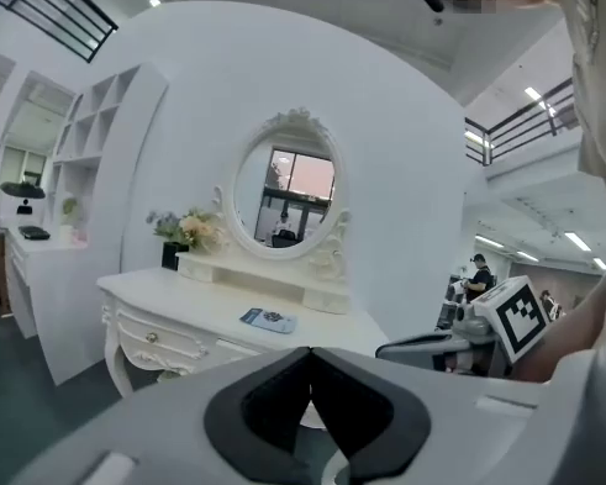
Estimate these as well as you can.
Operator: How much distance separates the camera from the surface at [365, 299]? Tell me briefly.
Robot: Around 837mm.
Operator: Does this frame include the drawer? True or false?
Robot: True
